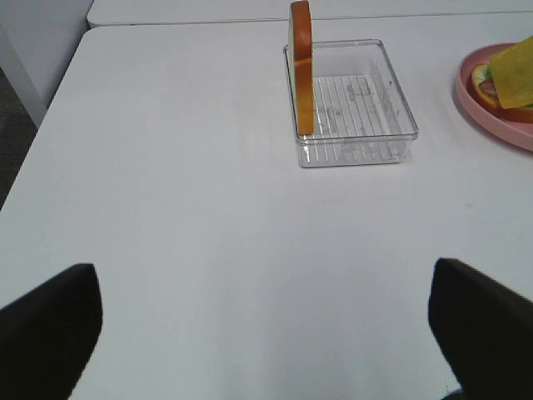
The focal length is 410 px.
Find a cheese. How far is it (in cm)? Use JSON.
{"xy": [511, 66], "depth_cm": 50.5}
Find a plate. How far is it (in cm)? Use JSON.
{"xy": [517, 133], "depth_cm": 47.1}
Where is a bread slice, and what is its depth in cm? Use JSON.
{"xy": [301, 43], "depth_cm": 43.5}
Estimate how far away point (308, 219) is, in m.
0.432
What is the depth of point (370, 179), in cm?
46.7
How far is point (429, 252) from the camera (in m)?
0.404
